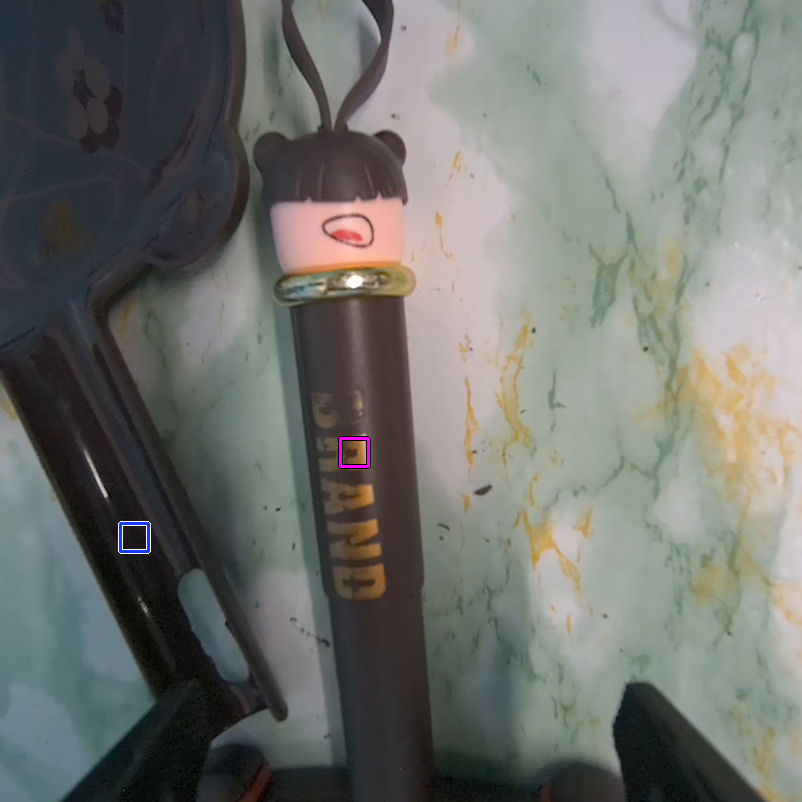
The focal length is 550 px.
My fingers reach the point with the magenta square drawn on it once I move 0.9 cm to the left, 2.8 cm up and 3.4 cm forward.
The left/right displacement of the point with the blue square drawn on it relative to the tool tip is 6.7 cm to the left.
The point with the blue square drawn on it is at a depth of 13.7 cm.
